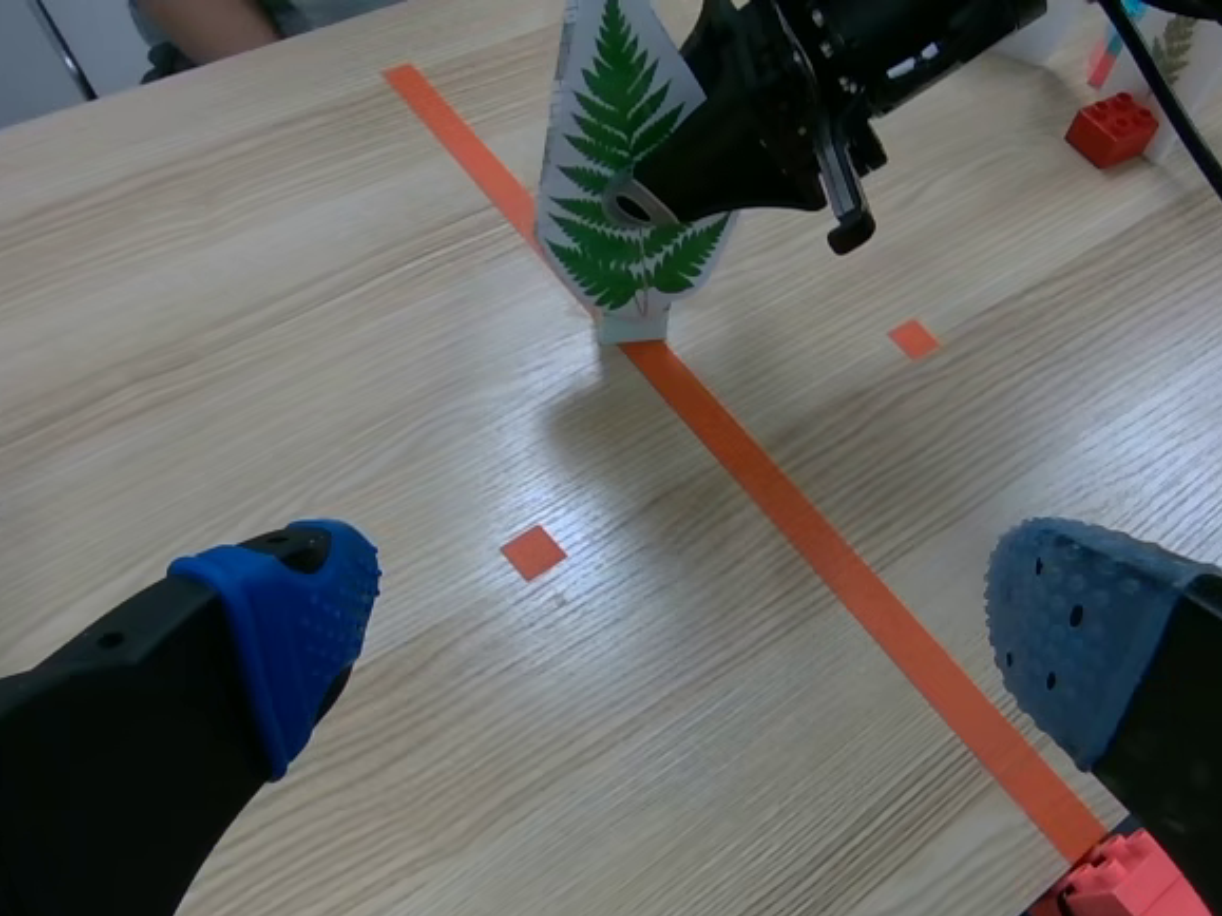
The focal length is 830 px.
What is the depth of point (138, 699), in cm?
7.4
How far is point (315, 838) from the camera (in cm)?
28.6
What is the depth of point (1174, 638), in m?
0.08
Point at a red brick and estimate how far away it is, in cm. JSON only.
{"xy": [1113, 131], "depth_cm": 46.7}
